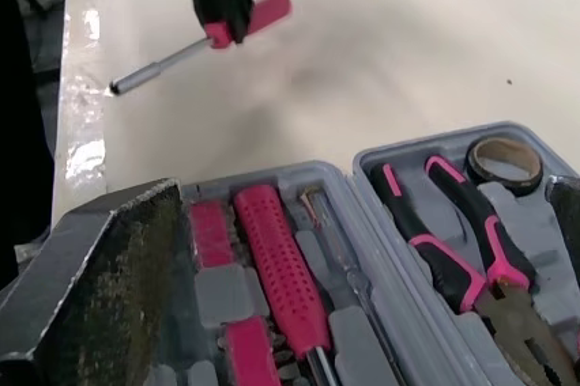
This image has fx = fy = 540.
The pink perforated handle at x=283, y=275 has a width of 0.02 m.
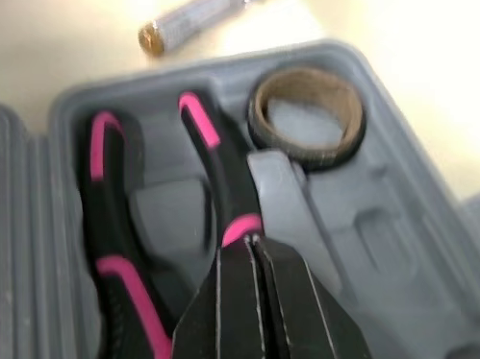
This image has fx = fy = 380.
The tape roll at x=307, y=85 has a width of 0.04 m.
